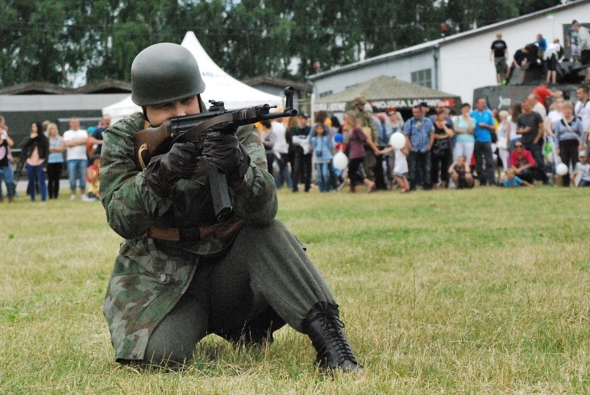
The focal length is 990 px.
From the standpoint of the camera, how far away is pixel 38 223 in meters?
15.2

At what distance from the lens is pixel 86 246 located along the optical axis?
35.9ft

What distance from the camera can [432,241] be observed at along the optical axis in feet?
32.9

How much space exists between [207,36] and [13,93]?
20.1 meters

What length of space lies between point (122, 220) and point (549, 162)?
61.4 feet

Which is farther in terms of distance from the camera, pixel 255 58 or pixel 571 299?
pixel 255 58

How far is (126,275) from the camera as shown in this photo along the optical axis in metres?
4.54

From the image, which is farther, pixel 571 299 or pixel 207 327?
pixel 571 299

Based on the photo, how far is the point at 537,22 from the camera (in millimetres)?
39166

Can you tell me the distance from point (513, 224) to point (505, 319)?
6294 millimetres

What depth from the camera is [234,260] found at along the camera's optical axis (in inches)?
177

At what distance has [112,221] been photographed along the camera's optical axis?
4.27m

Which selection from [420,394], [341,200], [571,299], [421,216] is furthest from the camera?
[341,200]

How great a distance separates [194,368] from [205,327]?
0.36 m

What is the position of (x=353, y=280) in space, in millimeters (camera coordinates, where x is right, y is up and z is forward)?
(438, -622, 7450)

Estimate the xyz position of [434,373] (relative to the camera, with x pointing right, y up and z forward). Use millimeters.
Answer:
(578, -729, 4117)

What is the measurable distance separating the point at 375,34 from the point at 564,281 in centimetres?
5445

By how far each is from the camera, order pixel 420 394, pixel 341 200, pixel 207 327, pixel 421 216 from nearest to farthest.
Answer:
pixel 420 394 → pixel 207 327 → pixel 421 216 → pixel 341 200

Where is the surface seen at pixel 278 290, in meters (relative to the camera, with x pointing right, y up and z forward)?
(-0.07, -0.40, 4.31)

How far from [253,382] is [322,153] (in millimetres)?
18449

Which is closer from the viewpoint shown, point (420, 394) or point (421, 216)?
point (420, 394)

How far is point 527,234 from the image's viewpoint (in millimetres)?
10362

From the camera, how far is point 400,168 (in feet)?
68.5
